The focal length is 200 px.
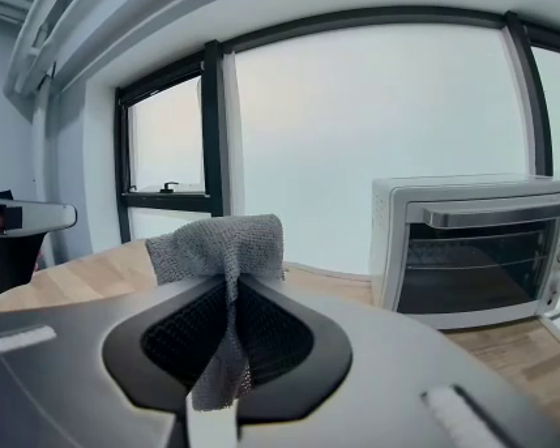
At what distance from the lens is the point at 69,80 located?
0.740 meters

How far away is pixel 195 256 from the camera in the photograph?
0.106 meters

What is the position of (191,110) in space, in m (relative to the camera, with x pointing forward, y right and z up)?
(0.927, -0.498, 0.648)

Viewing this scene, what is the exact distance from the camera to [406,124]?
0.726 meters

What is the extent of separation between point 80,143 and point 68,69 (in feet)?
2.409

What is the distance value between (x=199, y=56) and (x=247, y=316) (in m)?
1.244

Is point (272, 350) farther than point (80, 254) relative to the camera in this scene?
No

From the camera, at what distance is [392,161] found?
2.562 feet

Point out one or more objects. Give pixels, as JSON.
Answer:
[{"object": "grey mesh cloth", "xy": [217, 243]}]

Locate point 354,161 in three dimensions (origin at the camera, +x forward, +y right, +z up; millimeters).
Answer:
(821, 328, 257)

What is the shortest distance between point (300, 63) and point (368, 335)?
3.439 ft

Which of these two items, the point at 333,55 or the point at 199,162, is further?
the point at 199,162

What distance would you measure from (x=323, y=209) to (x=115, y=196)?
1.405 metres

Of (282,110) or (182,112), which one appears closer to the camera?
(282,110)

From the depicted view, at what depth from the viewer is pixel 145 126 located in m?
1.033

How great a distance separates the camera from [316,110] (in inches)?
31.61

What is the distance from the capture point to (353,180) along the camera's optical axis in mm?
842

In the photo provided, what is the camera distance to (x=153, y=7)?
473mm
